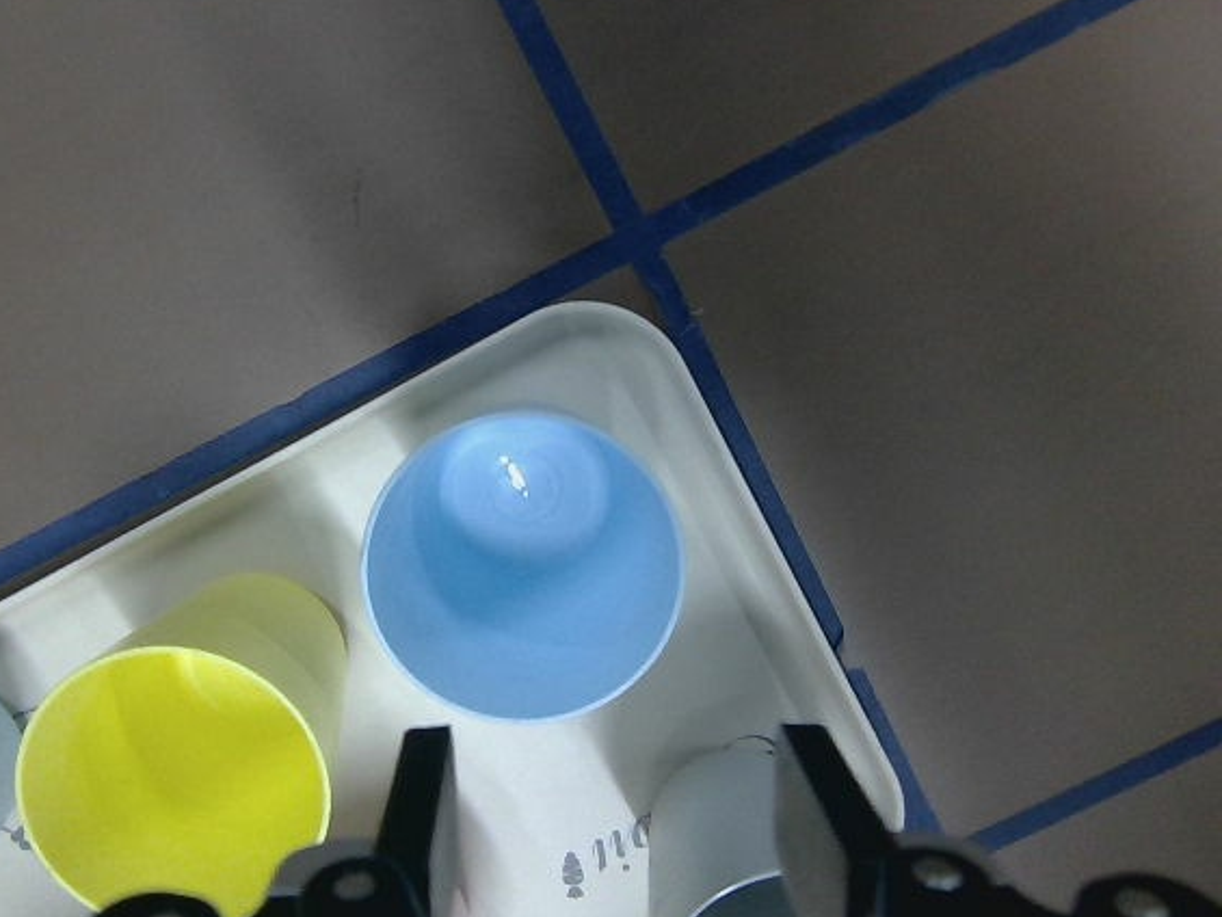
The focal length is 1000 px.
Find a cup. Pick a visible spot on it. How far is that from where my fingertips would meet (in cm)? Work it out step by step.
Where the fingertips would meet: pixel (613, 781), depth ≈ 16.0 cm
Cup: pixel (171, 768), depth ≈ 28.6 cm
Ahead = object depth - fingertip depth = 28.6 - 16.0 = 12.6 cm
Right of the fingertips ≈ -11.6 cm
Down from the fingertips ≈ 4.2 cm
Distance = √(ahead² + right² + down²) = √(12.6² + (-11.6)² + 4.2²) = 17.6 cm
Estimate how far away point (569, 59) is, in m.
0.292
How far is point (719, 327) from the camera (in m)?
0.307
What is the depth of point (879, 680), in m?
0.329
